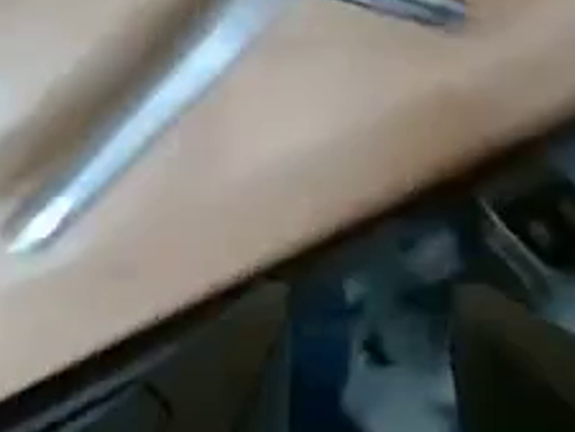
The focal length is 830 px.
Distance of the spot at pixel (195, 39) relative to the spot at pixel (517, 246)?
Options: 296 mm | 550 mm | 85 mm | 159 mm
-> 159 mm
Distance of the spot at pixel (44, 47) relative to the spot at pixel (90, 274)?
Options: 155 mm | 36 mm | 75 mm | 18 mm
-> 75 mm
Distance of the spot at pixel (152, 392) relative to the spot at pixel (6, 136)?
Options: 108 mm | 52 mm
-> 108 mm
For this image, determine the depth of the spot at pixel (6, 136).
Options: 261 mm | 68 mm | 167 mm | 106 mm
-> 167 mm
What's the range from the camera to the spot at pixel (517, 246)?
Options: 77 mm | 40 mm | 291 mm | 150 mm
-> 291 mm
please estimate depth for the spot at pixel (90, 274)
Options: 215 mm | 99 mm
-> 215 mm
